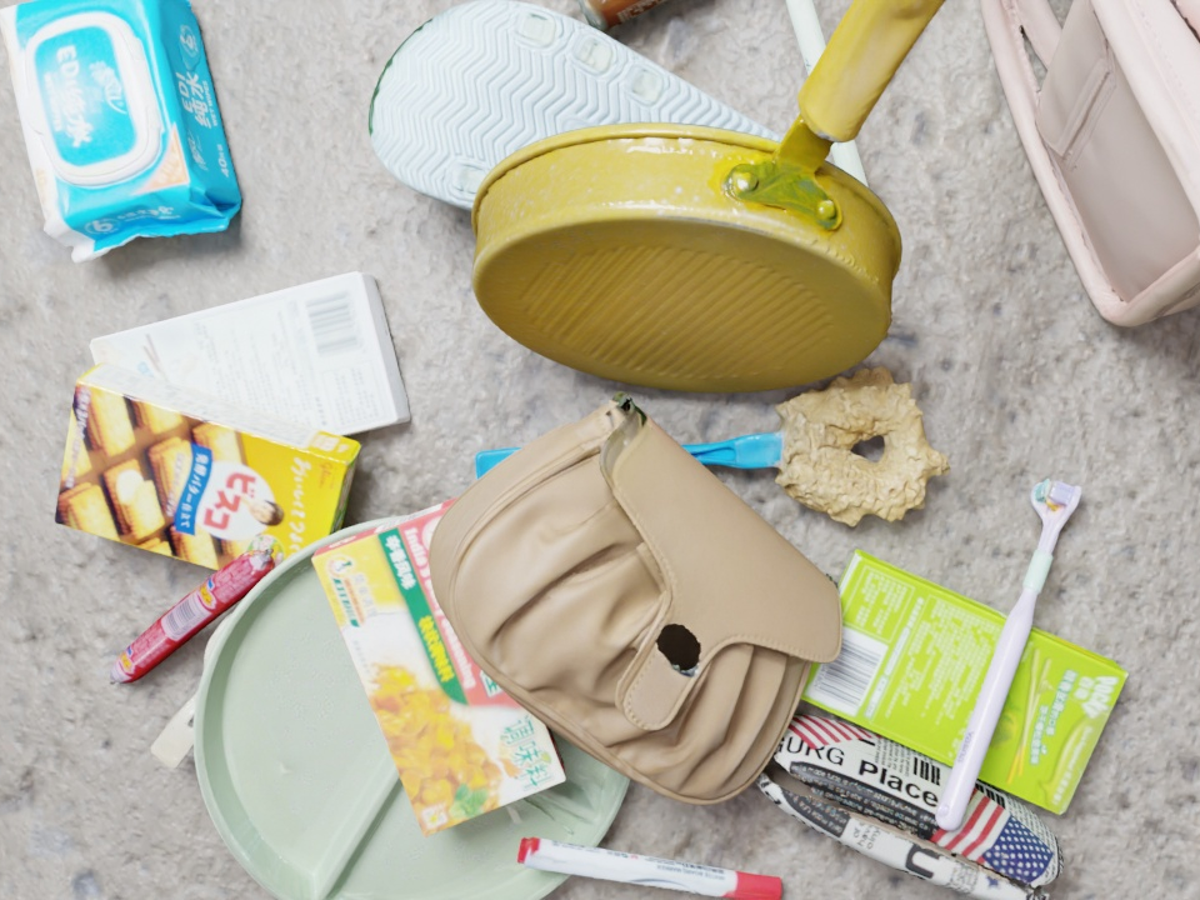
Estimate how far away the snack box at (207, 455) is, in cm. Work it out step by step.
Opposite edges: (66, 436), (342, 520)
Physical span across the view ≈ 15.3 cm
Span in the image = √((342 − 66)² + (520 − 436)²) = 288 px
Focal length ≈ 1150 px
Depth = focal length × physical span / span in the image = 1150 × 15.3 / 288 = 61.1 cm
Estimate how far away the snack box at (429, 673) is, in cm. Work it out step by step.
Opposite edges: (381, 527), (495, 809)
Physical span across the view ≈ 15.5 cm
Span in the image = √((495 − 381)² + (809 − 527)²) = 304 px
Depth = focal length × physical span / span in the image = 1150 × 15.5 / 304 = 58.6 cm
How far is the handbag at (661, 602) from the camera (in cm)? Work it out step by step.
Opposite edges: (468, 487), (771, 758)
Physical span across the view ≈ 19.9 cm
Span in the image = √((771 − 468)² + (758 − 487)²) = 407 px
Depth = focal length × physical span / span in the image = 1150 × 19.9 / 407 = 56.2 cm
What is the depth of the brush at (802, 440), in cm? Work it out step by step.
Opposite edges: (690, 455), (886, 368)
Physical span across the view ≈ 11.5 cm
Span in the image = √((886 − 690)² + (455 − 368)²) = 214 px
Depth = focal length × physical span / span in the image = 1150 × 11.5 / 214 = 61.8 cm
